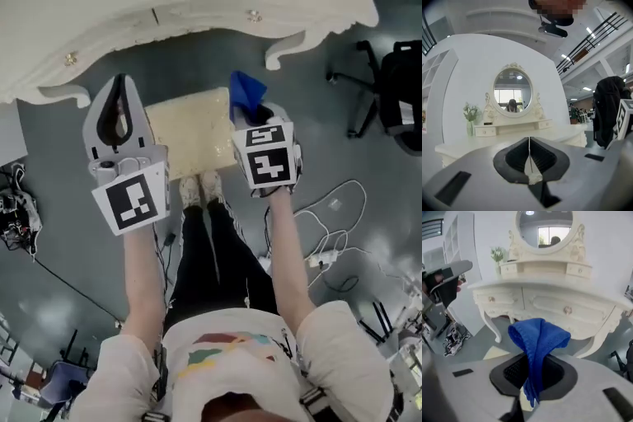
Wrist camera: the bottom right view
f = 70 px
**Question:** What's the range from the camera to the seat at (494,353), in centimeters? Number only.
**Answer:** 37

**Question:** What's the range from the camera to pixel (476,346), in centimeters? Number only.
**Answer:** 87

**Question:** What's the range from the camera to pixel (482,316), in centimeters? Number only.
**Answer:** 61

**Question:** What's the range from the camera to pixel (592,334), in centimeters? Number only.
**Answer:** 24

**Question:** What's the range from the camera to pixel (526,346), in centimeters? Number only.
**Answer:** 9

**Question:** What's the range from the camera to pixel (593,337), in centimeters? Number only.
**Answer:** 27

